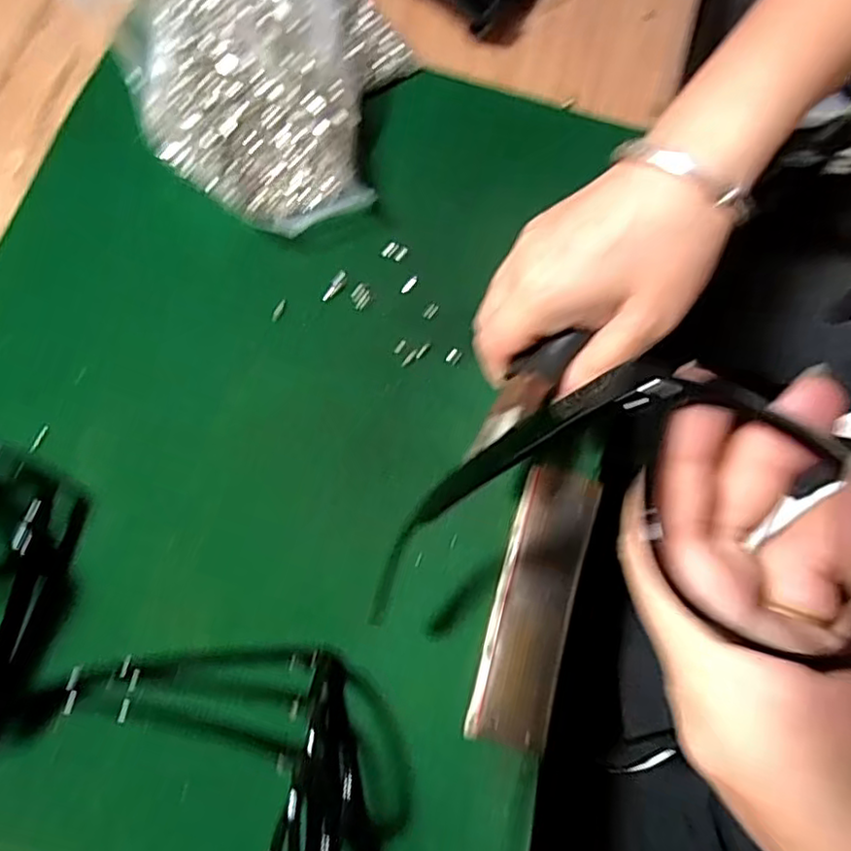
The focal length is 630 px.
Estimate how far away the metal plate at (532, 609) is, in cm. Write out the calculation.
Endpoints: (565, 469), (499, 745)
True span ~ 12.5 cm
Span in pixels = sqrt((565 - 499)**2 + (745 - 469)**2) = 284 px
Depth = focal length * true span / span in pixels = 630 * 12.5 / 284 = 27.7 cm
